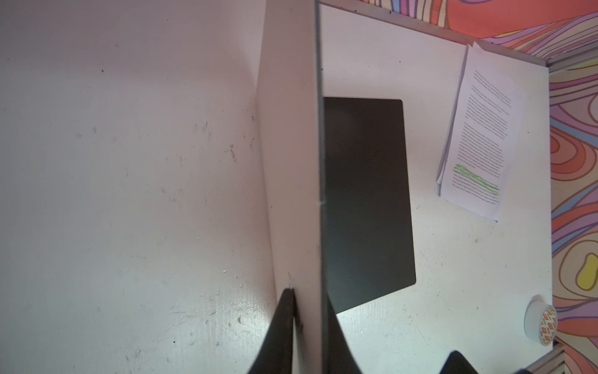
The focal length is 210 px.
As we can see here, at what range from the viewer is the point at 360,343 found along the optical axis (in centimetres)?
33.6

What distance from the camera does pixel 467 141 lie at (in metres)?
0.430

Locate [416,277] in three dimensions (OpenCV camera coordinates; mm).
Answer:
(210, 158, 379)

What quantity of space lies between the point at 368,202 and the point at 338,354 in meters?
0.297

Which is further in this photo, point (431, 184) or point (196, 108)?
point (431, 184)

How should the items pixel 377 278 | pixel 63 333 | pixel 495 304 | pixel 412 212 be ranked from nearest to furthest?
pixel 63 333 → pixel 377 278 → pixel 412 212 → pixel 495 304

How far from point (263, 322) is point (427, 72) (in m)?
0.478

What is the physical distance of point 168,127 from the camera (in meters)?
0.241

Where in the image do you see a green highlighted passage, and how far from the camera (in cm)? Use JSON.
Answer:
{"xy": [475, 176], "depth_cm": 43.9}

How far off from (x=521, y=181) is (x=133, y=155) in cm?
76.7

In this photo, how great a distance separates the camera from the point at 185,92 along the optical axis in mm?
247

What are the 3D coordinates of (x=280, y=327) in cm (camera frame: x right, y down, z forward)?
(-0.7, 4.5, 7.0)

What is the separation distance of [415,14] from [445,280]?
0.479 m

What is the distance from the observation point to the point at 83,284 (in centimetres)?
21.4

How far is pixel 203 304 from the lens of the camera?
255mm

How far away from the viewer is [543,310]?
499 millimetres

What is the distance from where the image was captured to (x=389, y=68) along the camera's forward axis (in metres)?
0.357

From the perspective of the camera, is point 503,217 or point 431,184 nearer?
point 431,184
